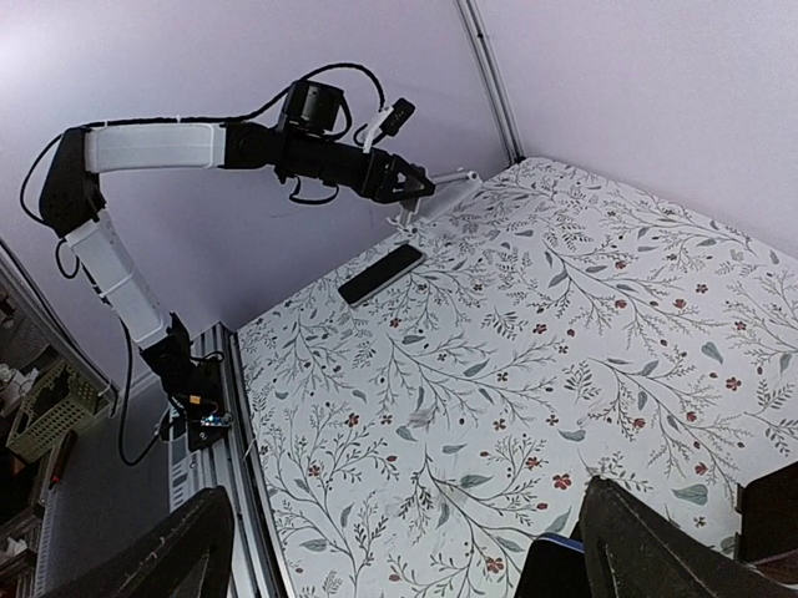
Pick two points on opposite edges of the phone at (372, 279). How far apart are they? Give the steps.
Real size ~ 14.9 cm
Opposite edges: (344, 299), (418, 249)
Apparent size = sqrt((418 - 344)**2 + (299 - 249)**2) = 89 px
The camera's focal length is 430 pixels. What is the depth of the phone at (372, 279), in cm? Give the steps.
Depth = focal length * real size / apparent size = 430 * 14.9 / 89 = 72.0 cm
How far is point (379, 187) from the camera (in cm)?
53.5
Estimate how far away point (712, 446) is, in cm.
29.4
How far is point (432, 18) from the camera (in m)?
0.704
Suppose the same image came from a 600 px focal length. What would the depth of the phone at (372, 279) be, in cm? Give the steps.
Depth = focal length * real size / apparent size = 600 * 14.9 / 89 = 100.4 cm
